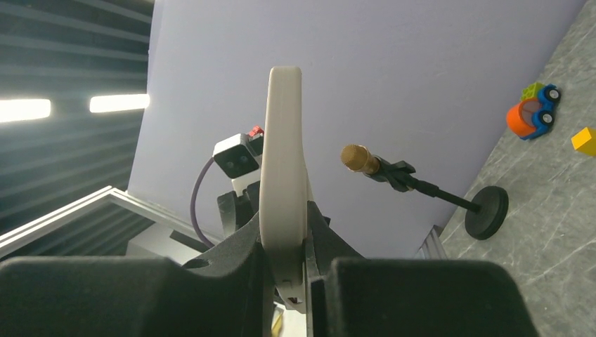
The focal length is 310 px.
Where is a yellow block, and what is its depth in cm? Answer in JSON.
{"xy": [582, 140], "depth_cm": 40.4}
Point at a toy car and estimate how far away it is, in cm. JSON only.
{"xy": [530, 116], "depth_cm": 52.5}
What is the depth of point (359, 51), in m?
0.71
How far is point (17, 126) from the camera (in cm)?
194.7
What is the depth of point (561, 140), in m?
0.48
